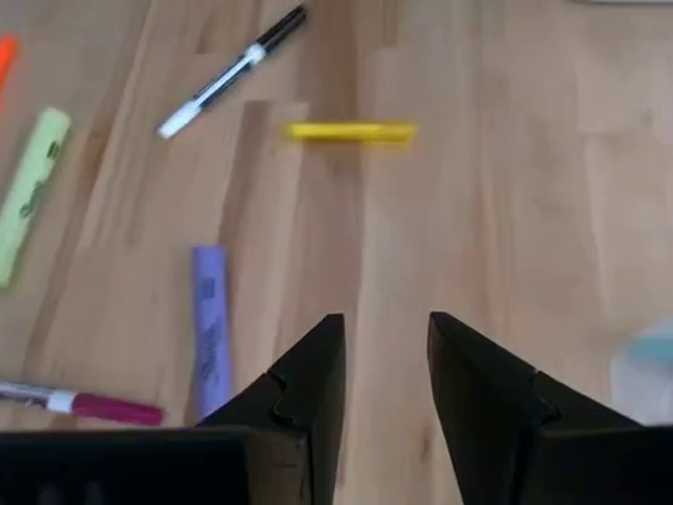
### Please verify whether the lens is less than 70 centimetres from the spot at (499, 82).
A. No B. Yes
B

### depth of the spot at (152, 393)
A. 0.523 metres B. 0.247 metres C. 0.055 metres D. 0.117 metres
B

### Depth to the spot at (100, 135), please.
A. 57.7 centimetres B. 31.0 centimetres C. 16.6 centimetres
B

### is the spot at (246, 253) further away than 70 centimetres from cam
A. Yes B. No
B

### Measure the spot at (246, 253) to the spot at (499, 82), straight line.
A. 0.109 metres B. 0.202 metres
B

